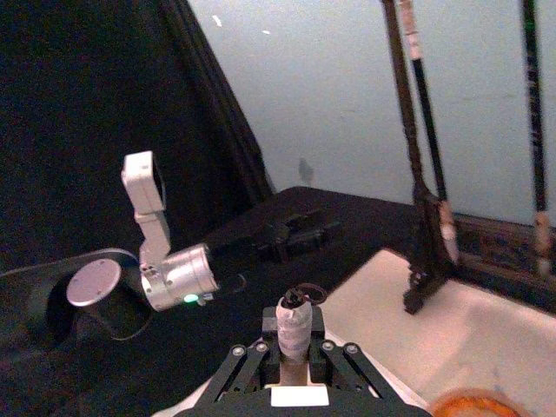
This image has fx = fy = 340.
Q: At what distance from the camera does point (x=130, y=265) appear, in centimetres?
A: That's 38.6 centimetres.
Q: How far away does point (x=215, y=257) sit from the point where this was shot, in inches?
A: Its depth is about 15.1 inches.
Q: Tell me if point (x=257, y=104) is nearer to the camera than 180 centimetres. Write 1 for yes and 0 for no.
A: 1
